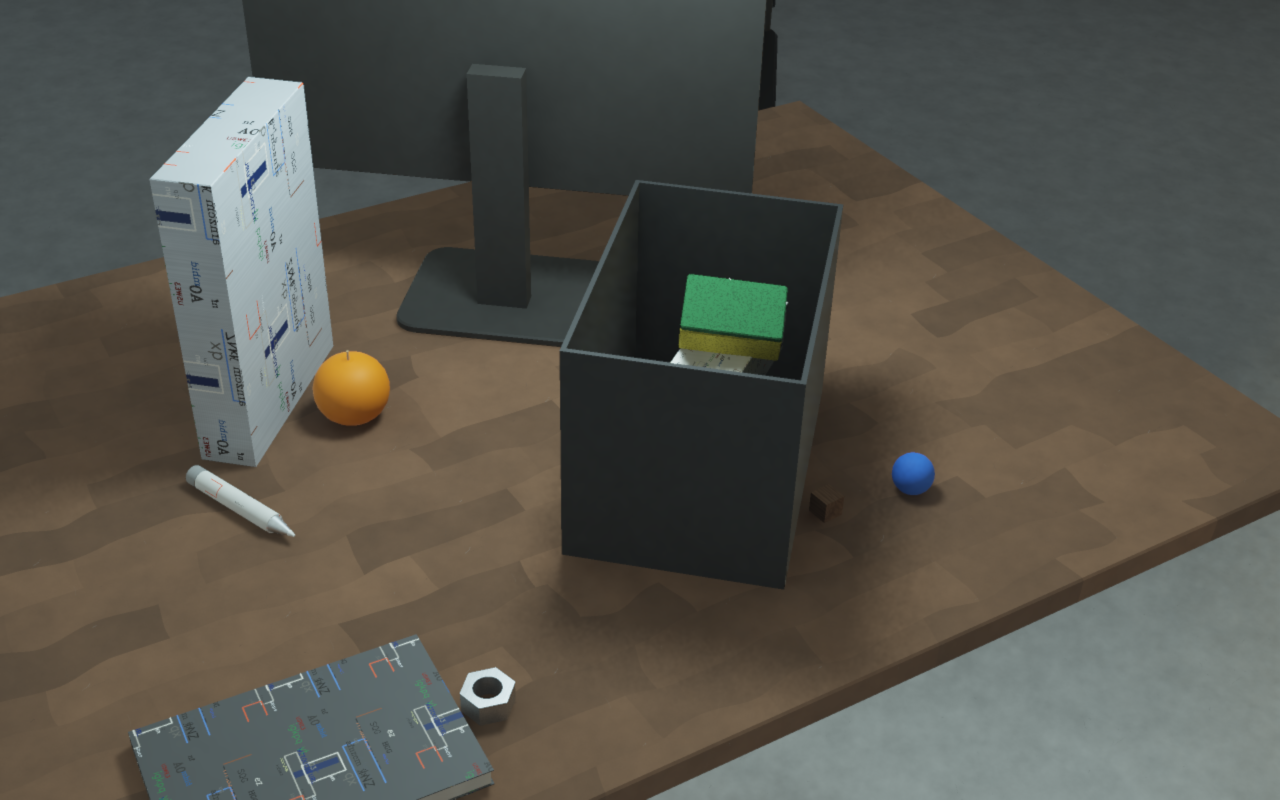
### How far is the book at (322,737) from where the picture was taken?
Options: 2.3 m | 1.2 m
1.2 m

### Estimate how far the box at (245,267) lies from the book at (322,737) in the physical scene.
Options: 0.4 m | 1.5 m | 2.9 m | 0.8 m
0.4 m

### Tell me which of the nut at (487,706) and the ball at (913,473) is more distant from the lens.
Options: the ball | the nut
the ball

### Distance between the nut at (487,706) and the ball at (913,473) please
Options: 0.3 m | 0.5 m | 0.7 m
0.5 m

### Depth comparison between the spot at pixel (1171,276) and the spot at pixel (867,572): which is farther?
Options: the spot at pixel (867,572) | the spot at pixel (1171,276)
the spot at pixel (1171,276)

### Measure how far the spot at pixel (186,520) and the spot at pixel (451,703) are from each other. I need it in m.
0.4 m

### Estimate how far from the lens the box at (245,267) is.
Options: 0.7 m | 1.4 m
1.4 m

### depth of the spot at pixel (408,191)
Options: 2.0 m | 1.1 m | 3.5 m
3.5 m

